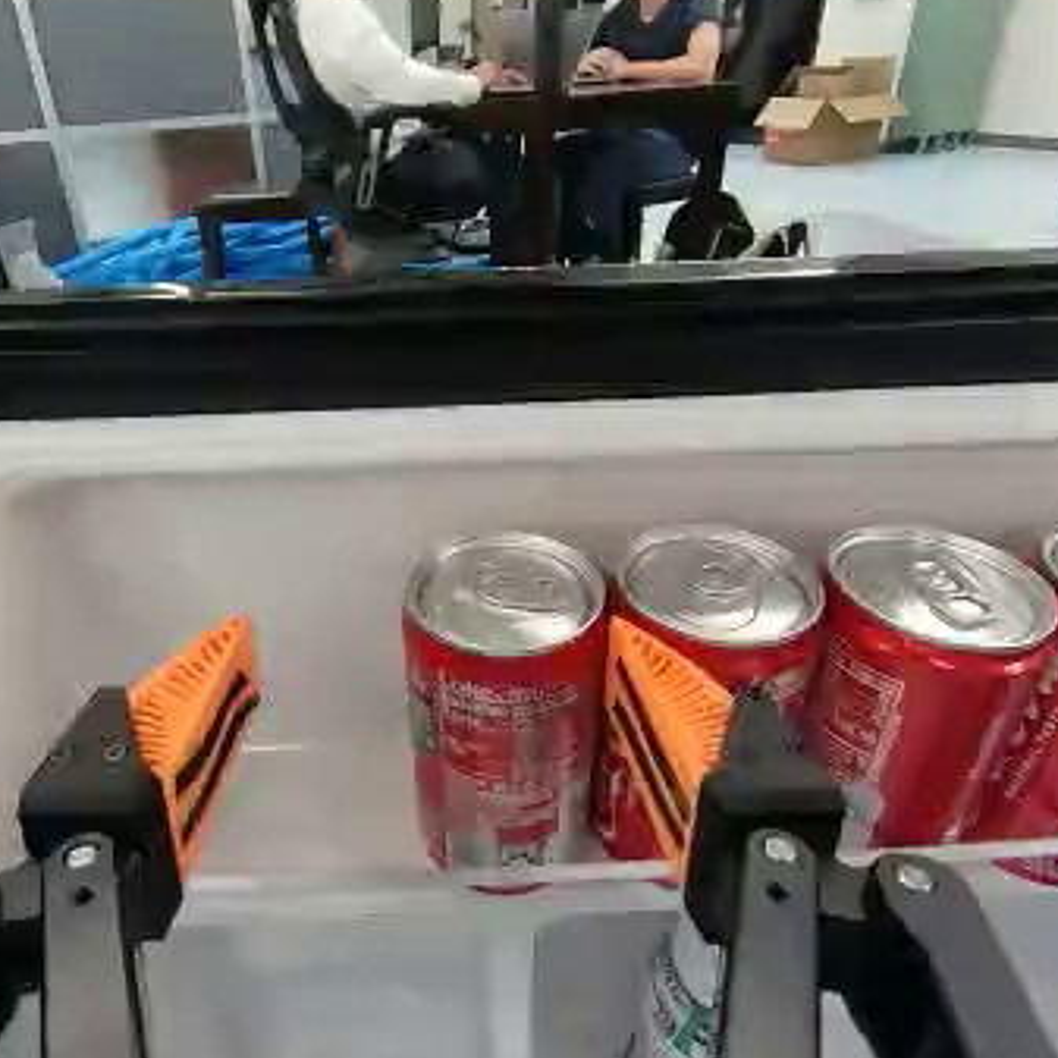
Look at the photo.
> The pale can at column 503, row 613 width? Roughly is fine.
5 centimeters
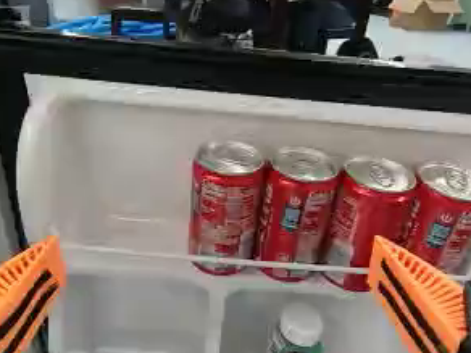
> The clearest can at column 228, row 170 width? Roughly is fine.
5 centimeters
